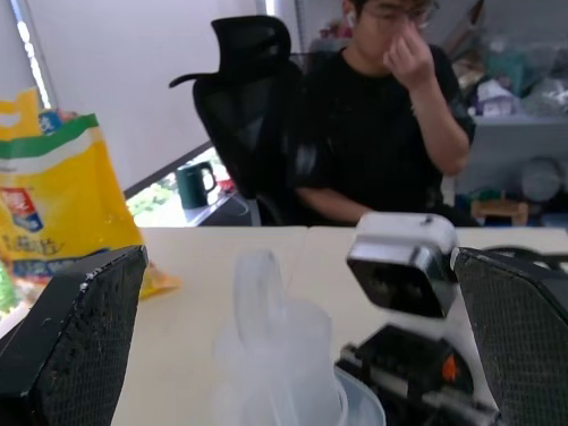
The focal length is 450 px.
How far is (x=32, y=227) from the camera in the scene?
0.50 meters

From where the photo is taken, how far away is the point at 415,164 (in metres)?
1.05

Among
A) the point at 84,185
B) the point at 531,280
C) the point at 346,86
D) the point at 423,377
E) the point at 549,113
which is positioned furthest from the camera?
the point at 549,113

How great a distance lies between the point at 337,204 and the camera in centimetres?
107.4

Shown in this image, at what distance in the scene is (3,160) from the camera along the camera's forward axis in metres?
0.49

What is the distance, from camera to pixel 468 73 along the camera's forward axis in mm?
1479

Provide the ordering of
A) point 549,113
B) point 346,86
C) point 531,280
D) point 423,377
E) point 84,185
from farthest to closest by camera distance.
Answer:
point 549,113
point 346,86
point 84,185
point 423,377
point 531,280

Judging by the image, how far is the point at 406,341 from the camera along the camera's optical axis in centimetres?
21.9

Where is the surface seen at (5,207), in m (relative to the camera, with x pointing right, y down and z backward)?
(-0.330, -0.006, -0.505)

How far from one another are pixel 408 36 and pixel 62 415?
0.94 metres

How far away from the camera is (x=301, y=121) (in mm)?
1056

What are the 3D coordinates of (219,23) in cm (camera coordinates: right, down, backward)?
(-16.0, -46.4, -109.6)

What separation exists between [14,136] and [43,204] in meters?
0.08

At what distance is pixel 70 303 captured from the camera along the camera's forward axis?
0.217 feet

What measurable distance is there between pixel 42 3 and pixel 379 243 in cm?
101.4

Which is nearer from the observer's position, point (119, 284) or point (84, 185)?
point (119, 284)

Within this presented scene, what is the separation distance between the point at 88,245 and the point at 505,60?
1.40m

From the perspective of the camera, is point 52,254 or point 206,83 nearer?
point 52,254

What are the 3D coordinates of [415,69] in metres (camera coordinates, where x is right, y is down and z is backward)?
(0.249, -0.274, -0.879)

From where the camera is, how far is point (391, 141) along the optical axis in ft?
3.35

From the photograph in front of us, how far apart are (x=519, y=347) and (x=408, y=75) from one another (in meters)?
0.88

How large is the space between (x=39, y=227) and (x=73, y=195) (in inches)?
2.15

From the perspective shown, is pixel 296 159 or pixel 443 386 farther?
pixel 296 159
